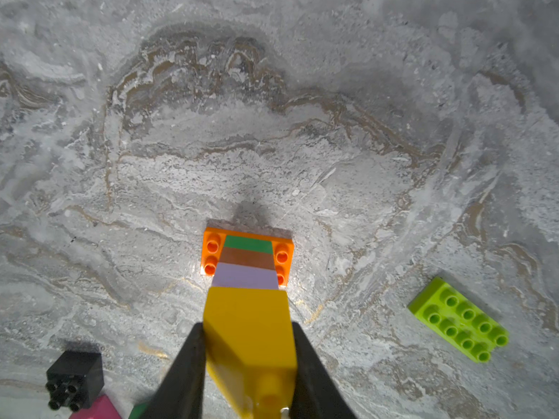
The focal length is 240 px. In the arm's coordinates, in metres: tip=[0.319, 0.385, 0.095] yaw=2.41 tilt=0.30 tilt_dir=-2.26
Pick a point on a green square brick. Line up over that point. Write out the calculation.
Green square brick: pixel (440, 307)
Going straight down, the gripper lands at: (250, 337)
Error right in the picture ≈ 0.137 m
Error up in the picture ≈ -0.031 m (measured in the arm's xy plane; from this camera angle, the point appears above the landing spot)
Picture right, in the arm's axes = (cos(yaw), sin(yaw)) = (cos(2.41), sin(2.41)) = (-0.744, 0.668)
Picture up, in the arm's axes = (-sin(yaw), cos(yaw)) = (-0.668, -0.744)
Move = error right × picture right + error up × picture up = 0.137 × (-0.744, 0.668) + (-0.031) × (-0.668, -0.744) = (-0.081, 0.115) m
Goal = tip + move = (0.319, 0.385) + (-0.081, 0.115) = (0.238, 0.500) m
Length of the move = √((-0.081)² + 0.115²) = 0.141 m
Lined up before the move (within 0.02 m)? 0.141 ≥ 0.02, so no
